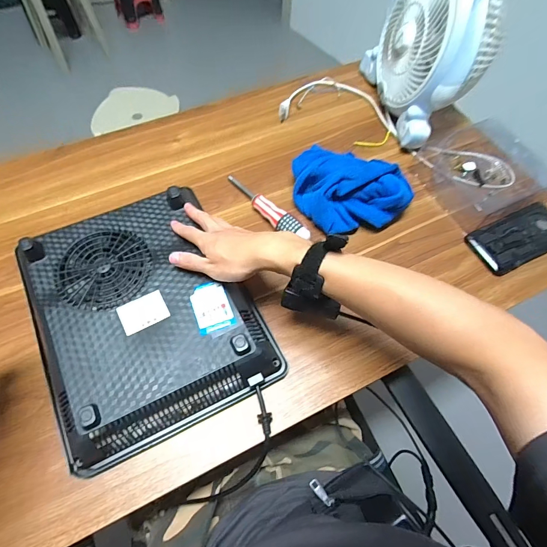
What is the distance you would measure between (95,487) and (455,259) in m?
0.583

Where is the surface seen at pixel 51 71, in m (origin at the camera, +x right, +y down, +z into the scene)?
(-1.270, -1.144, 2.007)

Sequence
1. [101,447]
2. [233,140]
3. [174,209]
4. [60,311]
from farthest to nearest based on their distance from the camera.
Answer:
[233,140] → [174,209] → [60,311] → [101,447]

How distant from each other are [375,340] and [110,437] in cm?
33.8

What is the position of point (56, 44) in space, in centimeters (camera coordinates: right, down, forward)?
(-113.4, -118.7, 184.4)

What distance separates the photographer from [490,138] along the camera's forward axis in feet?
2.198

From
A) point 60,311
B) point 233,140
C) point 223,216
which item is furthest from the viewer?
point 233,140

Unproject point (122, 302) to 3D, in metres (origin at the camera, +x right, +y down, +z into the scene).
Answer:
(-0.191, 0.038, 0.423)

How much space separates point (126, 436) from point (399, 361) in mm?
350

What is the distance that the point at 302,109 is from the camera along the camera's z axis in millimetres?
708

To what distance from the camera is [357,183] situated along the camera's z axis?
516mm

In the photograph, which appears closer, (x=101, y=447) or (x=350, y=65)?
(x=101, y=447)

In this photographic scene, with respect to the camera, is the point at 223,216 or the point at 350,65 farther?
the point at 350,65

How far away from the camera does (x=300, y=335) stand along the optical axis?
0.464 m

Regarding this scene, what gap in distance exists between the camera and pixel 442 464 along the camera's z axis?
0.474 m

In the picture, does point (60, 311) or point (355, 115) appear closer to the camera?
point (60, 311)

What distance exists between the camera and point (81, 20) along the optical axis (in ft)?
7.014

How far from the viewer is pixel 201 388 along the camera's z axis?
38.1cm

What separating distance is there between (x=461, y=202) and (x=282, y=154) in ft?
1.046

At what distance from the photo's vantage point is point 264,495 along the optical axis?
1.478ft

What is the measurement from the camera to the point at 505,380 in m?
0.261

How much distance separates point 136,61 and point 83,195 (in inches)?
85.22

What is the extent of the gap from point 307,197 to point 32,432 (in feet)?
1.598
